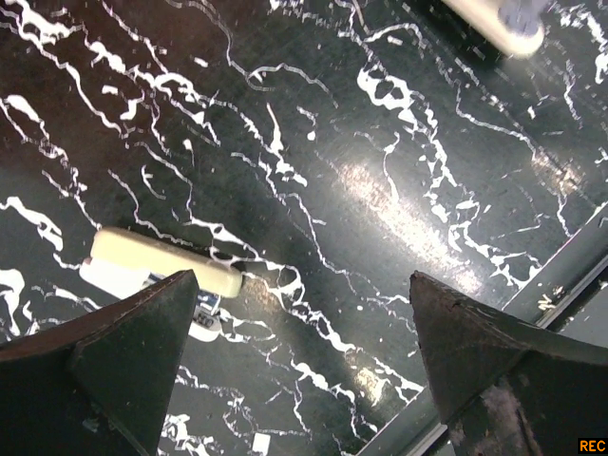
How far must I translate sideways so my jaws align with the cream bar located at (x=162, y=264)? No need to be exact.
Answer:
0.09 m to the left.
